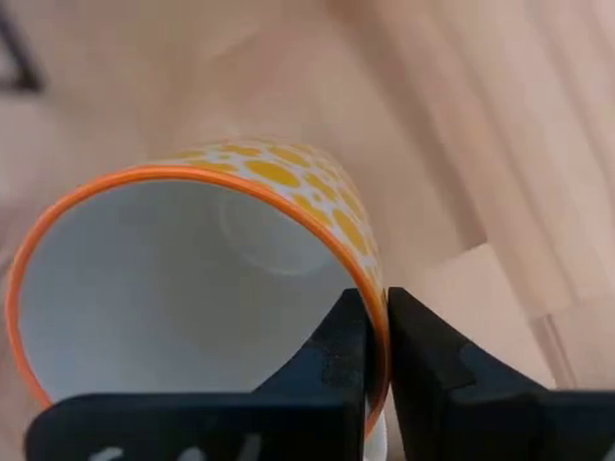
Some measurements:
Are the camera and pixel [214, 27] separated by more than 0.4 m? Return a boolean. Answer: False
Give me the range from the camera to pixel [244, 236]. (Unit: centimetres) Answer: 19 cm
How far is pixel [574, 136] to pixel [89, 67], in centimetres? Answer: 26 cm
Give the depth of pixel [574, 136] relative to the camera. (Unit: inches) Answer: 8 in
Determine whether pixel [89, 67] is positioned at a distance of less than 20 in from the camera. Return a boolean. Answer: True
